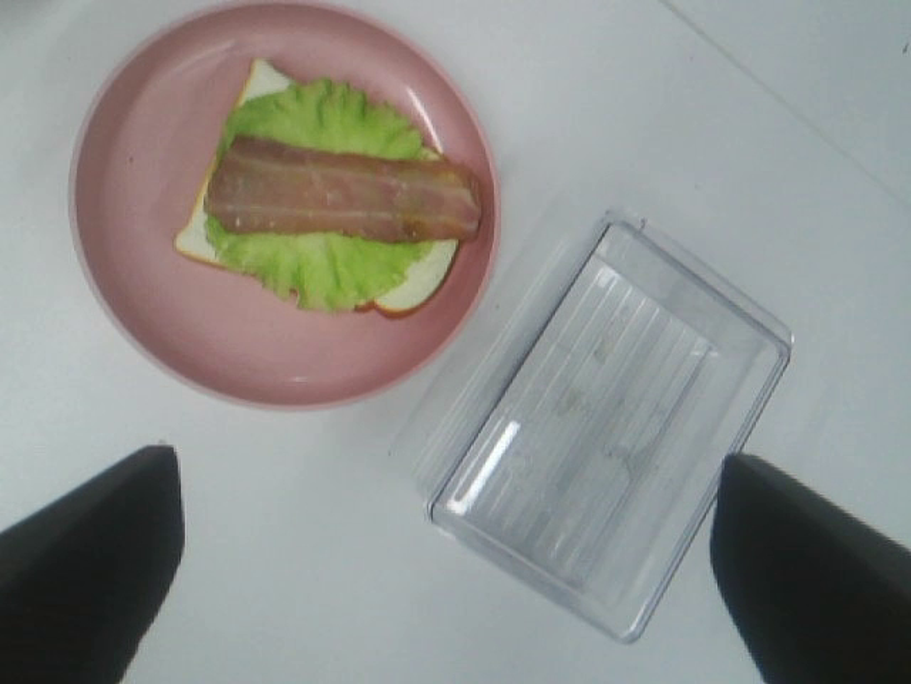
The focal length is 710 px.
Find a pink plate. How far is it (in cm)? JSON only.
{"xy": [235, 341], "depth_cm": 35.9}
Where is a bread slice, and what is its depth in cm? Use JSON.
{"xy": [429, 271], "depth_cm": 37.0}
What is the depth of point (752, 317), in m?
0.441
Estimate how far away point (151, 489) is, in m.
0.106
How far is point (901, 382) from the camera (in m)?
0.479
